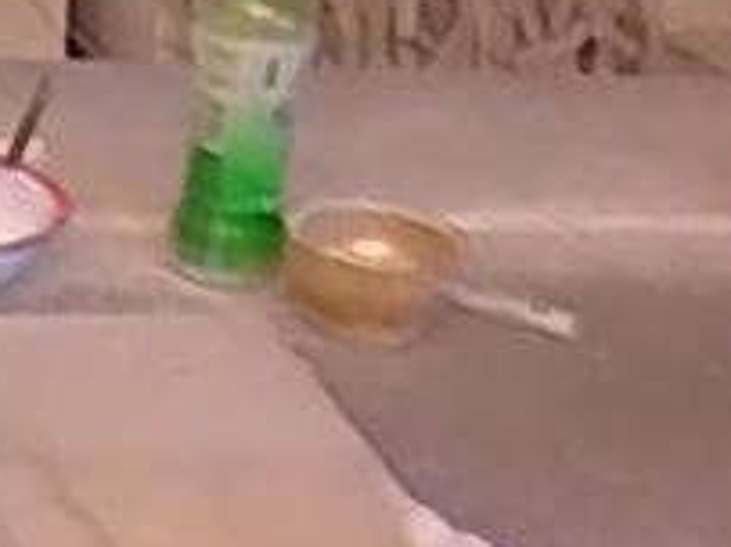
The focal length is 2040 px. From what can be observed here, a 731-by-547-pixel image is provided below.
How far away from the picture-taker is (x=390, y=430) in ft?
3.370

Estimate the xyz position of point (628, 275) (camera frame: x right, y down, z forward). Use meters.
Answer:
(0.159, 0.002, 1.272)

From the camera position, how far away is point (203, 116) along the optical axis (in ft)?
3.721

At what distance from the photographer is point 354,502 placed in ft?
2.920

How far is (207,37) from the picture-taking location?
112.4 centimetres

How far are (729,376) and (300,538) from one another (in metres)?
0.386

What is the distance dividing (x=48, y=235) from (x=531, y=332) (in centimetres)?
27.5

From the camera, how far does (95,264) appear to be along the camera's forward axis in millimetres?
1127

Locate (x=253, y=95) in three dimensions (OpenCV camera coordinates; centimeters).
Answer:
(-6.1, -9.6, 110.9)

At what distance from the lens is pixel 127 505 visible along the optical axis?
0.861 metres

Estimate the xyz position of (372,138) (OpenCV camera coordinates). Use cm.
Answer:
(0.4, -8.9, 136.7)

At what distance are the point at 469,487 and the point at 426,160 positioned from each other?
44.4 centimetres

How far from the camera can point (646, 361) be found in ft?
3.829

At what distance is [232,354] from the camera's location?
3.340 ft

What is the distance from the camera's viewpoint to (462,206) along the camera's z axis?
1.395 metres

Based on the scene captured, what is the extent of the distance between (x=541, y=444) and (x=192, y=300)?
20.6 centimetres
